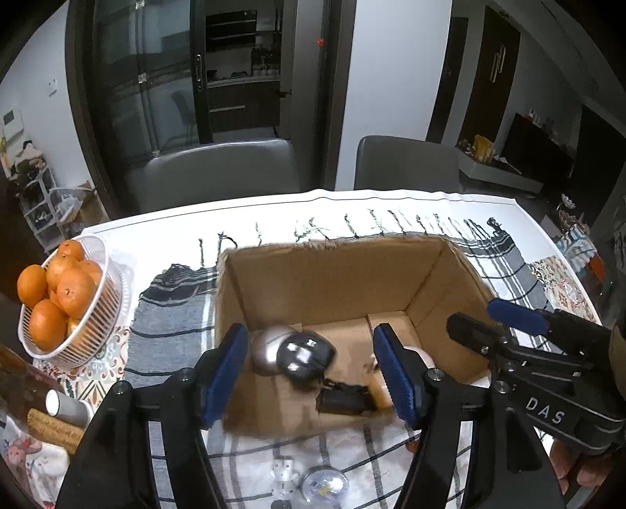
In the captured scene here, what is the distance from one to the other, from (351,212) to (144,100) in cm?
131.1

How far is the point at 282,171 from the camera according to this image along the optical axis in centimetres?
49.4

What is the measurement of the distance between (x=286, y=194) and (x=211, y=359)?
0.471 meters

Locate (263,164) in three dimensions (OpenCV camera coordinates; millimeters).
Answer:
(-100, -221, 483)

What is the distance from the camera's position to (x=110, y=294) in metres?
0.272

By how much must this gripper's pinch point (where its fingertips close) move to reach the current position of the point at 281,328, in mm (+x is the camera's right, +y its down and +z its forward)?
(-33, 36, 137)

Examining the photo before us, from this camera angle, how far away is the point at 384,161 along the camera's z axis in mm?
559

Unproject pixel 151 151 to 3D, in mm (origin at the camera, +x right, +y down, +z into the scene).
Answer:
(-949, -688, 1089)

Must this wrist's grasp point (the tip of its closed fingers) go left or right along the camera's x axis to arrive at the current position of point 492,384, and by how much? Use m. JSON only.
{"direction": "right", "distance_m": 0.073}

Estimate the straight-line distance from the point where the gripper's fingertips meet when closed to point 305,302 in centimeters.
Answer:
13.2

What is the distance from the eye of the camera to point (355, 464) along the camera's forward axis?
19.7cm

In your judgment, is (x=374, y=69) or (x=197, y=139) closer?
(x=374, y=69)

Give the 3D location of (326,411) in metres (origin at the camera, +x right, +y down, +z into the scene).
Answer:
(0.018, 0.156, 0.225)

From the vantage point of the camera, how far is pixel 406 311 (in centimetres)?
32.3

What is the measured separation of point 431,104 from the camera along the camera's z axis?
1.086 meters

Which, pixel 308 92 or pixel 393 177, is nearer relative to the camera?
pixel 393 177

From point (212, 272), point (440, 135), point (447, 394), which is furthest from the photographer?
point (440, 135)

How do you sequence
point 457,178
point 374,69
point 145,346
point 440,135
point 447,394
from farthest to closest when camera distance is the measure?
1. point 440,135
2. point 374,69
3. point 457,178
4. point 145,346
5. point 447,394

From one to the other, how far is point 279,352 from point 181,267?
228mm

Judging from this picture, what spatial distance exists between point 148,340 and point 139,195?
1.505 m

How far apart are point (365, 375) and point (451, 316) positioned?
0.166 m

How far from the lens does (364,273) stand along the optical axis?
0.239m

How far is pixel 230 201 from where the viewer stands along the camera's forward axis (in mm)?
489

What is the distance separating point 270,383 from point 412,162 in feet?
2.045

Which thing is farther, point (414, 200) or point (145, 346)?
point (414, 200)

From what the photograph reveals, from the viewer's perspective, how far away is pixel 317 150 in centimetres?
145.9

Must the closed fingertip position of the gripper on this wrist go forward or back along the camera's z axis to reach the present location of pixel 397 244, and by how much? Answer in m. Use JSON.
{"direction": "forward", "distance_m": 0.085}
